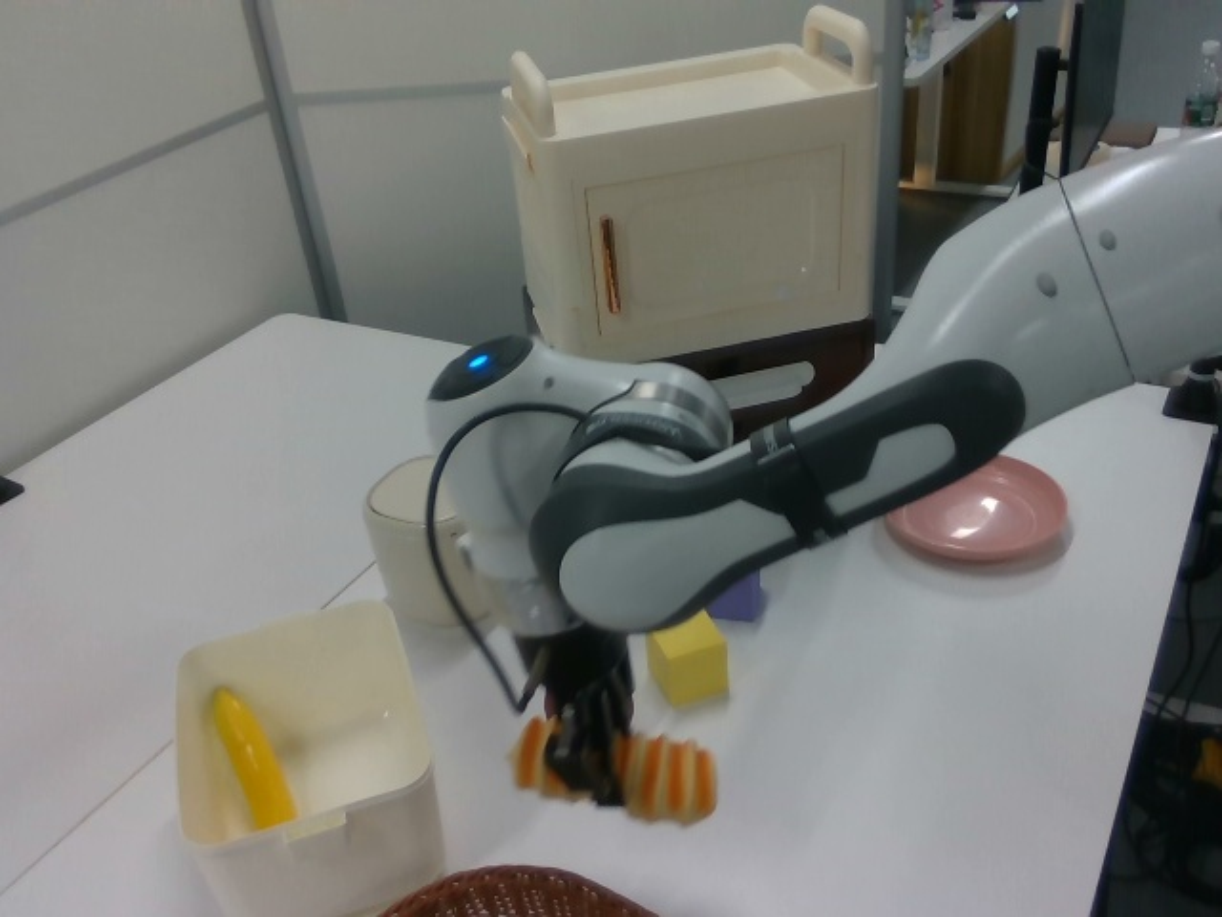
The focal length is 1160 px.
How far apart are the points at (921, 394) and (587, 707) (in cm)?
34.5
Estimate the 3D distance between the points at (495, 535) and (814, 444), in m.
0.224
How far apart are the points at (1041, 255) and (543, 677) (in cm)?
40.5
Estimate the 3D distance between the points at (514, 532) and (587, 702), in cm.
15.3
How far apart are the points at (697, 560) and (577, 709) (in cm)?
23.1
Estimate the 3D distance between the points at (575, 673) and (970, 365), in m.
0.339
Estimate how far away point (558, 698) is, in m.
0.771
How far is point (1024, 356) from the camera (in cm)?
54.9
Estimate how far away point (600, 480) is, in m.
0.593
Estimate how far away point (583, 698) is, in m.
0.773
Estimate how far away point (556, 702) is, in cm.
77.3
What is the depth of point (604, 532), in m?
0.579
